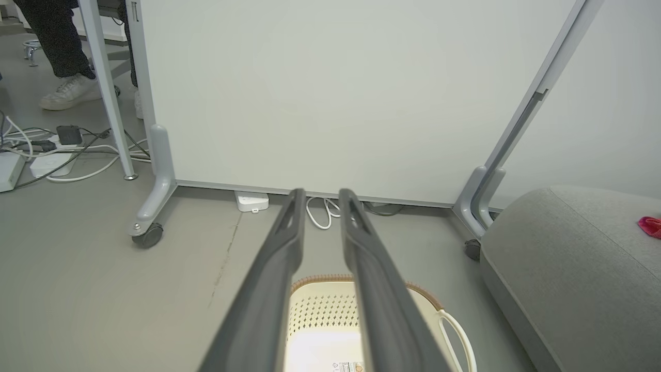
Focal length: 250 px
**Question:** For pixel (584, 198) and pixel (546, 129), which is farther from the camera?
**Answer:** Pixel (546, 129).

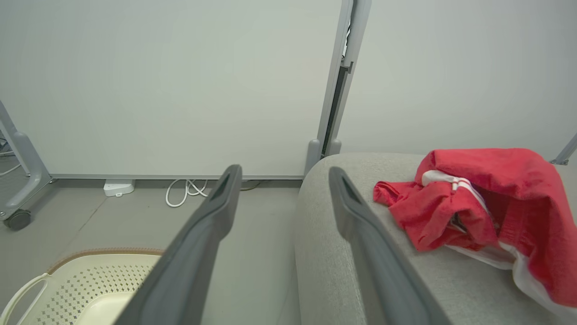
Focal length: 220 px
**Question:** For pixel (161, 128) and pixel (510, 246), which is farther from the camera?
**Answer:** Pixel (161, 128).

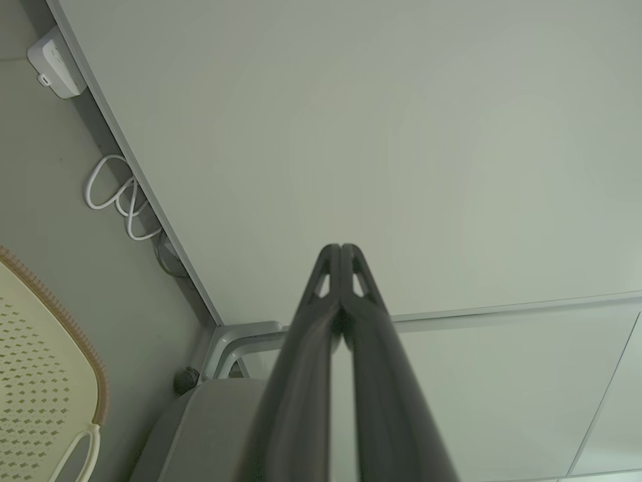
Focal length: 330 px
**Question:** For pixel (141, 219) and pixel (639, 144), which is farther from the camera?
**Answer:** Pixel (141, 219).

